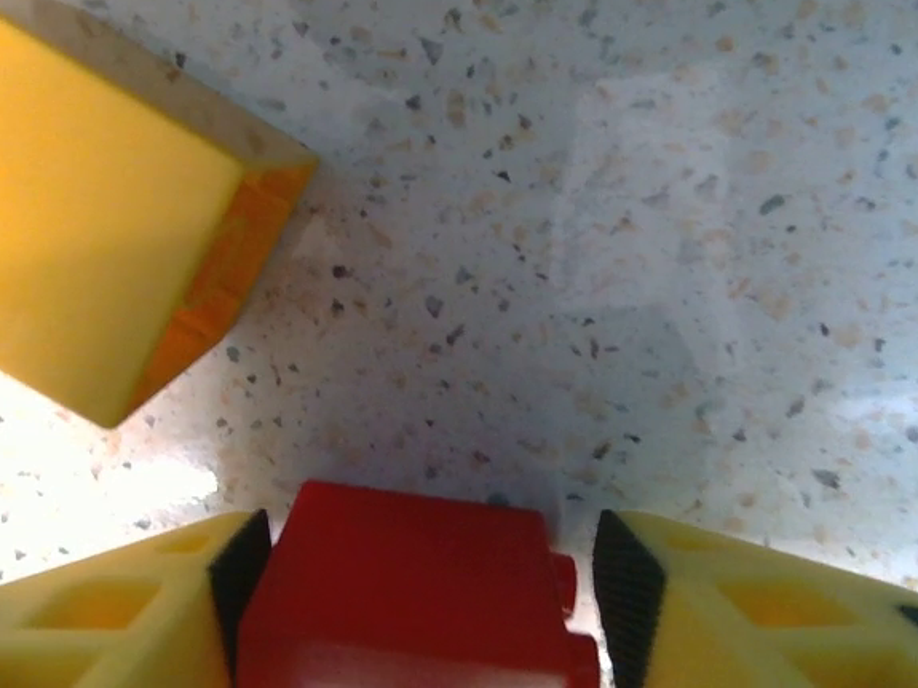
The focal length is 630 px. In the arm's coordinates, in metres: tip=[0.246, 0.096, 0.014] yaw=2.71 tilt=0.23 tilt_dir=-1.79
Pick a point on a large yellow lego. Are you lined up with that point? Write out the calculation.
Large yellow lego: pixel (72, 227)
Where the gripper would land: (433, 543)
Gap right in the picture: about -0.032 m
Gap up in the picture: about 0.050 m
Picture right, in the arm's axes = (cos(yaw), sin(yaw)) = (cos(2.71), sin(2.71)) = (-0.908, 0.418)
Picture up, in the arm's axes = (-sin(yaw), cos(yaw)) = (-0.418, -0.908)
Move = gap right * picture right + gap up * picture up = -0.032 * (-0.908, 0.418) + 0.050 * (-0.418, -0.908) = (0.008, -0.059) m
New position = tip + move = (0.246, 0.096) + (0.008, -0.059) = (0.254, 0.037) m
Length of the move = sqrt(0.008^2 + (-0.059)^2) = 0.060 m
Lined up (within 0.02 m)? 0.060 >= 0.02, so no
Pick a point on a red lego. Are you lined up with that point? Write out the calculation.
Red lego: pixel (414, 583)
Where the gripper would land: (433, 543)
Gap right in the picture: about -0.002 m
Gap up in the picture: about 0.006 m, after correcting for the viewing angle (in raw pixels, the point is below the landing spot)
Picture right, in the arm's axes = (cos(yaw), sin(yaw)) = (cos(2.71), sin(2.71)) = (-0.908, 0.418)
Picture up, in the arm's axes = (-sin(yaw), cos(yaw)) = (-0.418, -0.908)
Move = gap right * picture right + gap up * picture up = -0.002 * (-0.908, 0.418) + 0.006 * (-0.418, -0.908) = (-0.001, -0.006) m
New position = tip + move = (0.246, 0.096) + (-0.001, -0.006) = (0.245, 0.090) m
Length of the move = sqrt((-0.001)^2 + (-0.006)^2) = 0.006 m
Lined up (within 0.02 m)? 0.006 < 0.02, so yes
